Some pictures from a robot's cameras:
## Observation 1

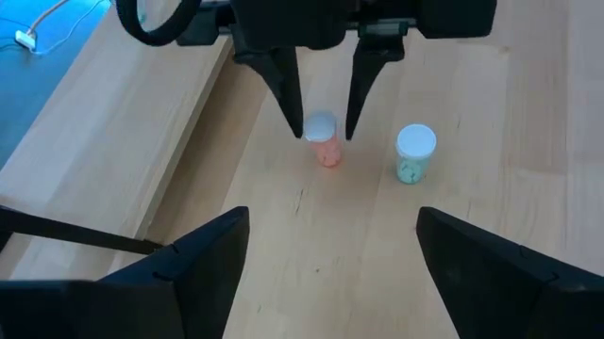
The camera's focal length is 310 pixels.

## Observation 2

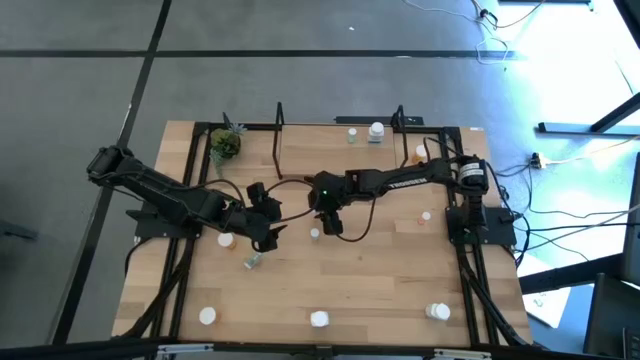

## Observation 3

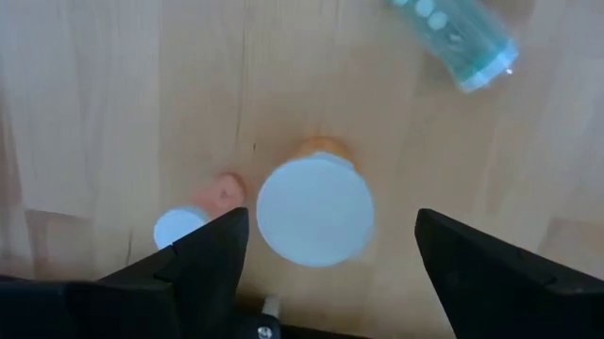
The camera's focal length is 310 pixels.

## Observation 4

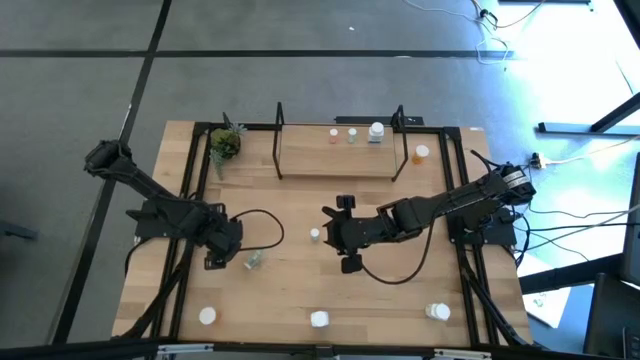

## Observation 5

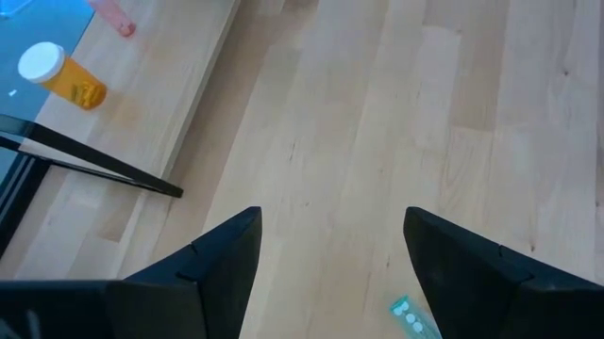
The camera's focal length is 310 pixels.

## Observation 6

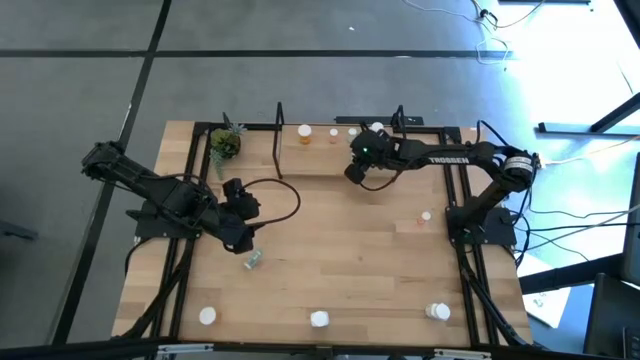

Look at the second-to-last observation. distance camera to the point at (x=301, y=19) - 411 mm
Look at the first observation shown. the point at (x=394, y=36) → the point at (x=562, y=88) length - 201 mm
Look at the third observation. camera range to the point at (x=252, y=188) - 187 mm
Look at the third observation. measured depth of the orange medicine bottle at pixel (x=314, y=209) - 117 mm
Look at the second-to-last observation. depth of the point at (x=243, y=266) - 86 mm
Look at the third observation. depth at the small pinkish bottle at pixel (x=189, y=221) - 127 mm
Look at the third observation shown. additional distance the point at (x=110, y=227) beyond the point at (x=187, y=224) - 76 mm
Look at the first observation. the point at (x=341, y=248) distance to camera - 258 mm
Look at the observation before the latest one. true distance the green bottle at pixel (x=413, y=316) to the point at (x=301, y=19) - 379 mm
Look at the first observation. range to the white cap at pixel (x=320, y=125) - 239 mm
